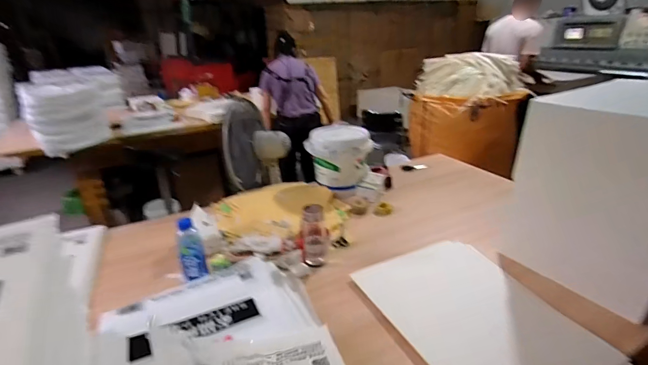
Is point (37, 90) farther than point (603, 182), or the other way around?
point (37, 90)

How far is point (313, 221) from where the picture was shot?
1.029 meters

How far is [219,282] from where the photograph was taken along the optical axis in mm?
931

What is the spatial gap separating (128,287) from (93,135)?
1643mm

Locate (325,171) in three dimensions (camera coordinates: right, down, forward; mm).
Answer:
(5, -47, 1471)

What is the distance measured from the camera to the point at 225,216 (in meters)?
1.326

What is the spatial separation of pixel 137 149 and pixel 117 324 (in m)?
1.657

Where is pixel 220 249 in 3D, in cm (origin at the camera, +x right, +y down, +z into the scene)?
(-33.2, 21.3, 114.2)

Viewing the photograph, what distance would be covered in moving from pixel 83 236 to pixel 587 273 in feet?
5.371

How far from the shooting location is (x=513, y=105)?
250.1cm

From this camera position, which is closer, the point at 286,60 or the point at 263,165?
the point at 263,165

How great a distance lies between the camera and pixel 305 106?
253.7 centimetres

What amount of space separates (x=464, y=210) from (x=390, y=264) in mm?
812

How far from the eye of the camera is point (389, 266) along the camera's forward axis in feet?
3.417

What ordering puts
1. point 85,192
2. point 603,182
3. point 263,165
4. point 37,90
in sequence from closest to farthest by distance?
point 603,182 < point 263,165 < point 37,90 < point 85,192

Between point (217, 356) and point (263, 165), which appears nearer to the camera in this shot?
point (217, 356)

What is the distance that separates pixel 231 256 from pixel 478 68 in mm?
2135

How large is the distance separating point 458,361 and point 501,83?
1.975m

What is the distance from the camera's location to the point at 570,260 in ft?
3.857

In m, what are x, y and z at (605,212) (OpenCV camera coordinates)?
(0.809, 0.087, 1.028)

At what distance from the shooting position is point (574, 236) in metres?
1.154

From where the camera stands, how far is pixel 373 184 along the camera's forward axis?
146.3 cm

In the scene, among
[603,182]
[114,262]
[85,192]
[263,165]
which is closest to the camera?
[603,182]
